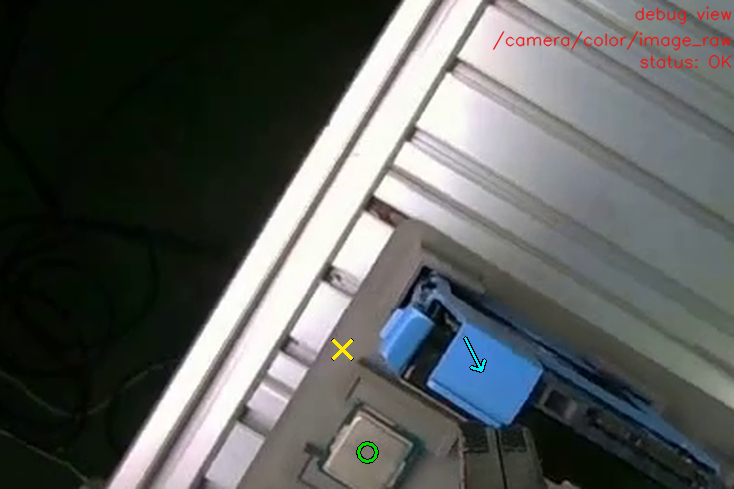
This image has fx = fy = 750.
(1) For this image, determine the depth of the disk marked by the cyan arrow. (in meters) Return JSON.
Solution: {"estimate_m": 0.209}
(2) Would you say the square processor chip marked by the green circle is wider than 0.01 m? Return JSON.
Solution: {"estimate": true}
